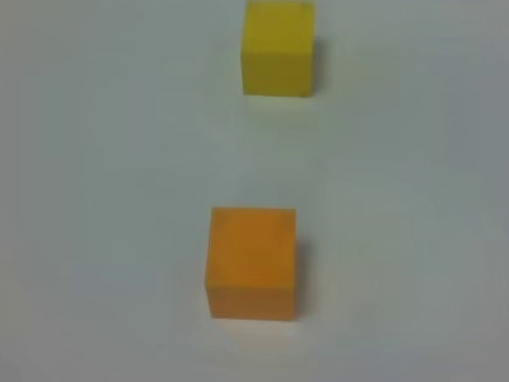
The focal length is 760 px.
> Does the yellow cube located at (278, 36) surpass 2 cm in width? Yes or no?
Yes.
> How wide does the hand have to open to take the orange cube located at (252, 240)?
4 cm.
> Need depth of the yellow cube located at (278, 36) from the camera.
43 cm.
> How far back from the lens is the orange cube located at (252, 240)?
36 cm.
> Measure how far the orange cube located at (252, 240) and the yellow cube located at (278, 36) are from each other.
13 cm.
